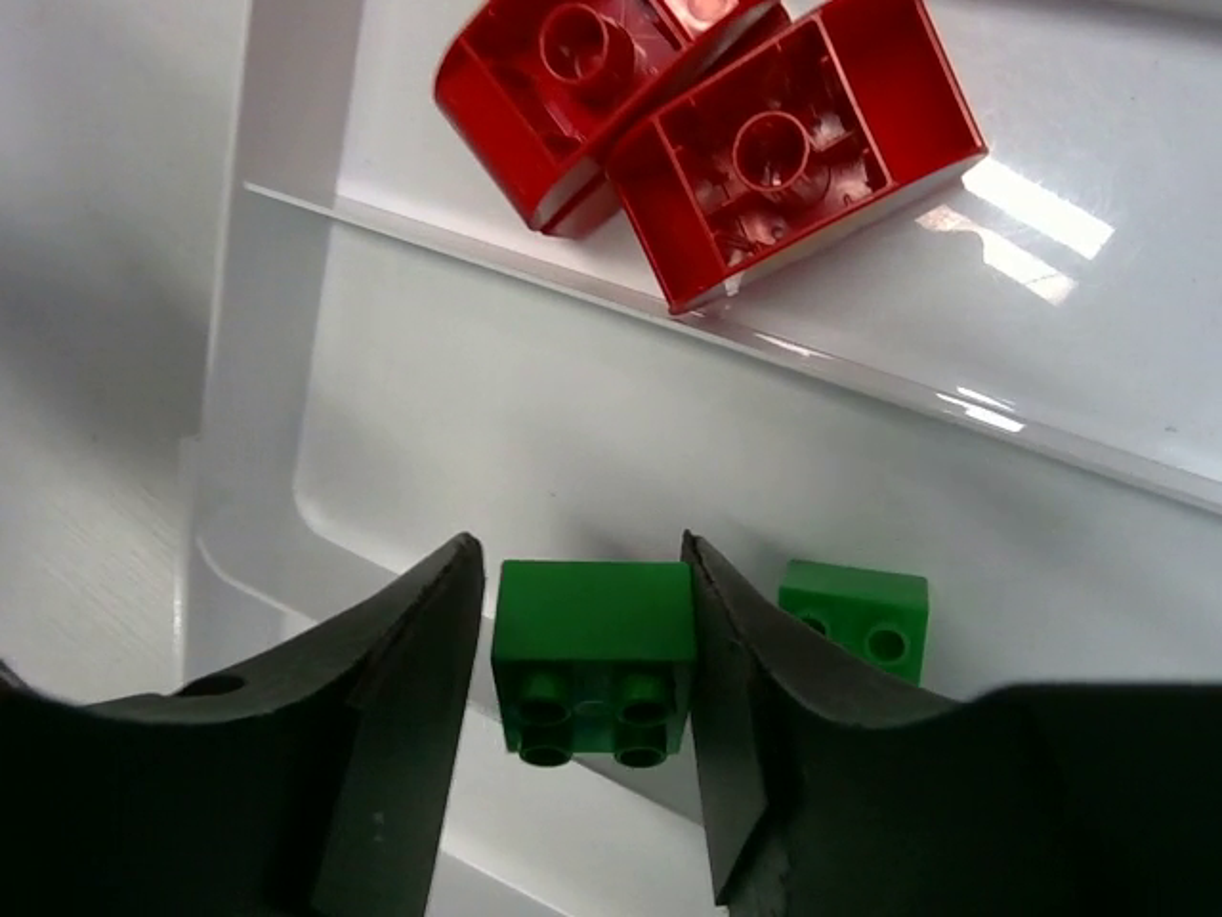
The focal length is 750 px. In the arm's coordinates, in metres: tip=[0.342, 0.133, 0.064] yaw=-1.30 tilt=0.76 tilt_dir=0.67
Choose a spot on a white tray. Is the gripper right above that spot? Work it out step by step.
White tray: at (409, 396)
Going straight down, the gripper lands at: (580, 553)
Offset right in the image ≈ -0.071 m
Offset up in the image ≈ 0.024 m
Image right, in the arm's axes = (cos(yaw), sin(yaw)) = (cos(-1.30), sin(-1.30)) = (0.267, -0.964)
Image up, in the arm's axes = (-sin(yaw), cos(yaw)) = (0.964, 0.267)
Move = offset right × image right + offset up × image up = -0.071 × (0.267, -0.964) + 0.024 × (0.964, 0.267) = (0.004, 0.075) m
New position = tip + move = (0.342, 0.133) + (0.004, 0.075) = (0.346, 0.208) m
Length of the move = √(0.004² + 0.075²) = 0.075 m
Lined up (within 0.02 m)? 0.075 ≥ 0.02, so no
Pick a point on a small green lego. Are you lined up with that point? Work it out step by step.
Small green lego: at (592, 639)
Going straight down, the gripper lands at: (580, 553)
Offset right in the image ≈ 0.013 m
Offset up in the image ≈ -0.005 m
Image right, in the arm's axes = (cos(yaw), sin(yaw)) = (cos(-1.30), sin(-1.30)) = (0.267, -0.964)
Image up, in the arm's axes = (-sin(yaw), cos(yaw)) = (0.964, 0.267)
Move = offset right × image right + offset up × image up = 0.013 × (0.267, -0.964) + (-0.005) × (0.964, 0.267) = (-0.001, -0.014) m
New position = tip + move = (0.342, 0.133) + (-0.001, -0.014) = (0.341, 0.119) m
Length of the move = √((-0.001)² + (-0.014)²) = 0.014 m
Lined up (within 0.02 m)? 0.014 < 0.02, so yes
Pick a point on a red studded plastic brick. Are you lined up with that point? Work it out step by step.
Red studded plastic brick: at (837, 123)
Going straight down, the gripper lands at: (580, 553)
Offset right in the image ≈ 0.044 m
Offset up in the image ≈ 0.078 m
Image right, in the arm's axes = (cos(yaw), sin(yaw)) = (cos(-1.30), sin(-1.30)) = (0.267, -0.964)
Image up, in the arm's axes = (-sin(yaw), cos(yaw)) = (0.964, 0.267)
Move = offset right × image right + offset up × image up = 0.044 × (0.267, -0.964) + 0.078 × (0.964, 0.267) = (0.087, -0.022) m
New position = tip + move = (0.342, 0.133) + (0.087, -0.022) = (0.429, 0.111) m
Length of the move = √(0.087² + (-0.022)²) = 0.090 m
Lined up (within 0.02 m)? 0.090 ≥ 0.02, so no
